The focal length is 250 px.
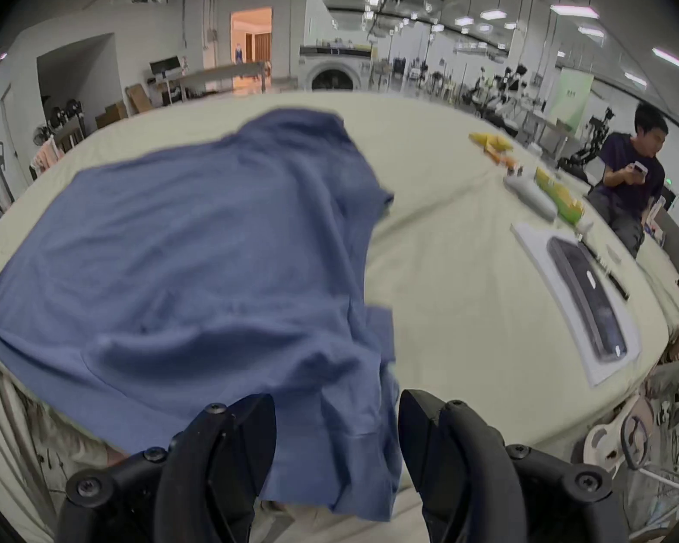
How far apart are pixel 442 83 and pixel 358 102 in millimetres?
8059

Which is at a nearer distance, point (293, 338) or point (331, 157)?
point (293, 338)

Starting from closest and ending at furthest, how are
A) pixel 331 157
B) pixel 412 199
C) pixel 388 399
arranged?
pixel 388 399
pixel 412 199
pixel 331 157

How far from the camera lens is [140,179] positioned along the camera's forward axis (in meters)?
0.297

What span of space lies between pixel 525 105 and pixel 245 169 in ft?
17.311

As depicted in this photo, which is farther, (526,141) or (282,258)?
(526,141)

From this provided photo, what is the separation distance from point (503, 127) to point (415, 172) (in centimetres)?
479.9

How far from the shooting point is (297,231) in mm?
221

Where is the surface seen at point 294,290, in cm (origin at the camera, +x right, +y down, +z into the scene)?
(-3.3, 1.4, 18.1)

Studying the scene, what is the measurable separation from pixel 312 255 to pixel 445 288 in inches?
4.48

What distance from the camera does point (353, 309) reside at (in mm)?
165

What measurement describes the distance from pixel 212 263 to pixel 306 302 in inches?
3.71

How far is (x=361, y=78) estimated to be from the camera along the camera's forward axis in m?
1.611

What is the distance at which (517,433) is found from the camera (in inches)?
4.39

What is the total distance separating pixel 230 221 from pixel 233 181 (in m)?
0.085

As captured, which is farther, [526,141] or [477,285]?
[526,141]

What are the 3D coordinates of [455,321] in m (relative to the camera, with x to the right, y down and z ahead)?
(0.087, 0.037, 0.169)

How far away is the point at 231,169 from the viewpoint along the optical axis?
0.300 meters

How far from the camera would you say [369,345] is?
150mm

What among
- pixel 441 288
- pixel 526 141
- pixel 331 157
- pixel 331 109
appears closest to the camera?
pixel 441 288

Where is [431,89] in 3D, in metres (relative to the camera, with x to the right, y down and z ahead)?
(2.784, -5.696, 5.927)

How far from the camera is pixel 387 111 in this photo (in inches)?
24.12

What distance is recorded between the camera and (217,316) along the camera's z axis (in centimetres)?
15.7
